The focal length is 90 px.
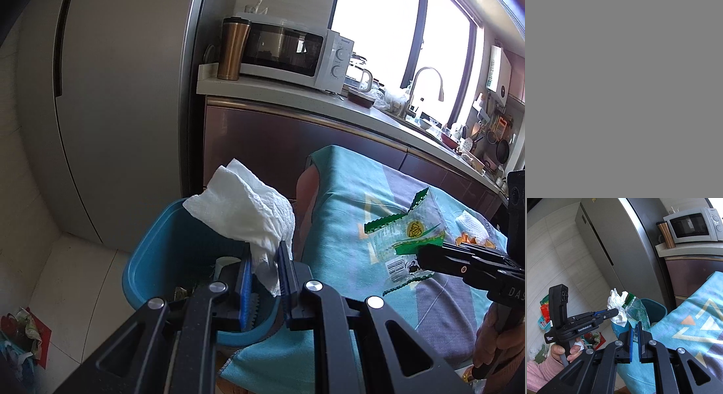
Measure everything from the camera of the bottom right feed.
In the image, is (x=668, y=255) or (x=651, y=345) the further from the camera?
(x=668, y=255)

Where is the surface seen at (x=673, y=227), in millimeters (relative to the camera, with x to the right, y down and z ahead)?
(350, -539, 491)

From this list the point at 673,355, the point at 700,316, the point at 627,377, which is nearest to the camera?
the point at 673,355

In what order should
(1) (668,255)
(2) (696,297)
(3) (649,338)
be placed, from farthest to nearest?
(1) (668,255), (2) (696,297), (3) (649,338)

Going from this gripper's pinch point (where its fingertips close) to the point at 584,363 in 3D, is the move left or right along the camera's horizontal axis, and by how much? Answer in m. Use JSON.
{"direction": "left", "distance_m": 0.046}

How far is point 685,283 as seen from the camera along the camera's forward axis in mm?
531

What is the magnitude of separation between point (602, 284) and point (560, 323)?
1.300m

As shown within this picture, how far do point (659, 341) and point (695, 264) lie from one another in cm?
49.0

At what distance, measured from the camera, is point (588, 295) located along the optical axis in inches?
51.61

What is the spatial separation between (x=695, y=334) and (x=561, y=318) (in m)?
0.263

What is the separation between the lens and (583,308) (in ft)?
4.243

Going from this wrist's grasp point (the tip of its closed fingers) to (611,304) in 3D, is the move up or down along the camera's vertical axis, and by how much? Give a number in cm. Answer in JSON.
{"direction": "up", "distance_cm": 2.3}

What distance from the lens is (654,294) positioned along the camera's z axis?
0.744m

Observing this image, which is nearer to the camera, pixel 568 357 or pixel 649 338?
pixel 649 338

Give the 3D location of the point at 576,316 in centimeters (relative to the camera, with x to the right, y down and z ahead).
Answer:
(-13.1, 5.1, 21.8)

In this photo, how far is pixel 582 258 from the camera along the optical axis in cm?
116.7

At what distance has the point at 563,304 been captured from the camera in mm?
164

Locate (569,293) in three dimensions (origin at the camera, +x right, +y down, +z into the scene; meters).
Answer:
(-0.790, -0.056, 1.149)

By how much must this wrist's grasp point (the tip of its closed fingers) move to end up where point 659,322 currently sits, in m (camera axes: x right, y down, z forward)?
(0.070, 0.020, 0.081)

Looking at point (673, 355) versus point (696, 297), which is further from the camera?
point (696, 297)

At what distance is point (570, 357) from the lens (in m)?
0.146

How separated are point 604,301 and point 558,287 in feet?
4.399

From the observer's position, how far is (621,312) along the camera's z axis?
0.729ft

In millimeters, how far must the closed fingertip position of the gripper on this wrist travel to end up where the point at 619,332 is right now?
230

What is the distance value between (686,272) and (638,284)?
0.432m

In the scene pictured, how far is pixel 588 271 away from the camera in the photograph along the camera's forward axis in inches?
49.27

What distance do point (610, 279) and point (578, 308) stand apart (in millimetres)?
646
